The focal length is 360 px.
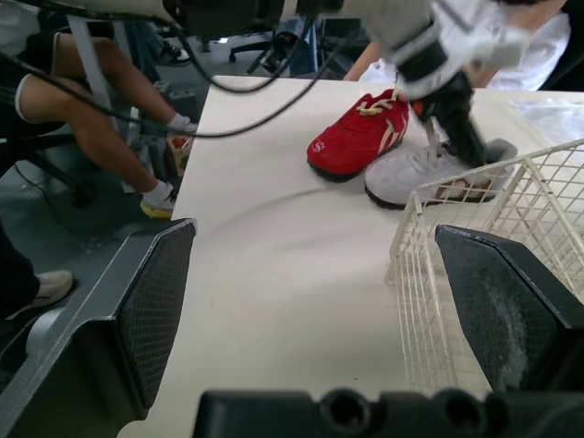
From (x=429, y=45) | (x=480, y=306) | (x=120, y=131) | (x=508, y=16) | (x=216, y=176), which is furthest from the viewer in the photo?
(x=120, y=131)

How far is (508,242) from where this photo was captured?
80 millimetres

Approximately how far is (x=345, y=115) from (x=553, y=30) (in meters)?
0.72

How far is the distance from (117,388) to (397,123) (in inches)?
16.96

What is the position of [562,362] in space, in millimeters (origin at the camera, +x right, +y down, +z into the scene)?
(46, 24, 60)

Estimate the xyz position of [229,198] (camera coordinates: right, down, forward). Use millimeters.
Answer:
(-68, -23, 392)

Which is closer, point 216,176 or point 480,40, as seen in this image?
point 480,40

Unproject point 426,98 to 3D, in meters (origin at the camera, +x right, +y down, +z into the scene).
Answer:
(0.122, -0.110, 0.325)

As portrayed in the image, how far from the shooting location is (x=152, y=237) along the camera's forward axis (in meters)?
0.08

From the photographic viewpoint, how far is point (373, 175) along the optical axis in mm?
389

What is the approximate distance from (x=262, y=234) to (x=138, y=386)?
0.29 m

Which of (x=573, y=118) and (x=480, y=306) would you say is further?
(x=573, y=118)

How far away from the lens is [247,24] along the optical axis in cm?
25.5

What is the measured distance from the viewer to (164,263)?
0.251 feet

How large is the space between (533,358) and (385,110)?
0.40m

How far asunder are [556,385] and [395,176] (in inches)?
13.06

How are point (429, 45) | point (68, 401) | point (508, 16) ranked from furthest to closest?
point (508, 16), point (429, 45), point (68, 401)

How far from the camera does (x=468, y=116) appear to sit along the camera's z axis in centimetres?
33.3

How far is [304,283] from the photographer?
12.34 inches

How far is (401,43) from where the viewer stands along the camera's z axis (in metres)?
0.30

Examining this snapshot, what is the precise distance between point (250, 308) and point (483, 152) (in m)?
0.27

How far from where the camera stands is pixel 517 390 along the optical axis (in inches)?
2.64

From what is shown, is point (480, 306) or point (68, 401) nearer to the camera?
point (68, 401)
